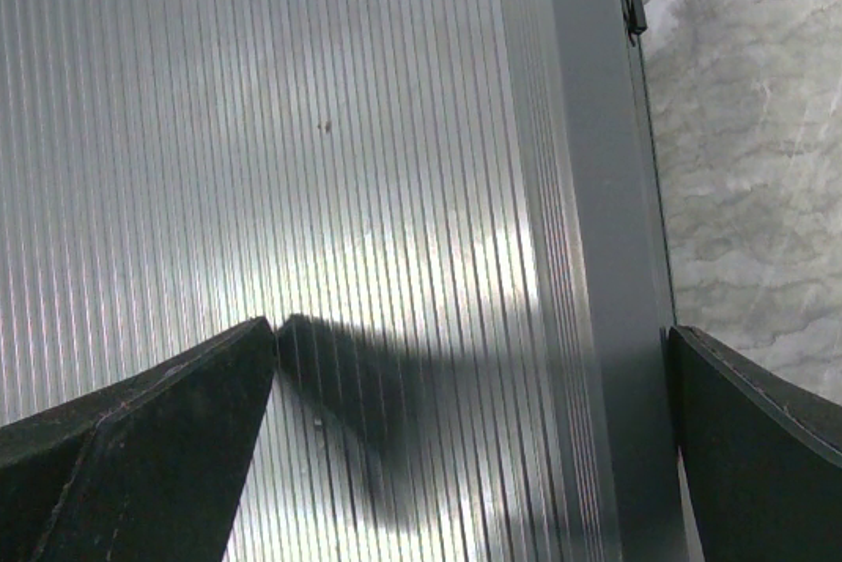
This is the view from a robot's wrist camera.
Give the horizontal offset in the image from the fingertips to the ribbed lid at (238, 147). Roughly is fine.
left: 0.05 m

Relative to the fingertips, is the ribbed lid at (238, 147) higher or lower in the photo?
higher

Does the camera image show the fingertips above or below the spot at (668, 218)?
below

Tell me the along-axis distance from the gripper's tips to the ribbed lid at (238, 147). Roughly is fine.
0.04 m

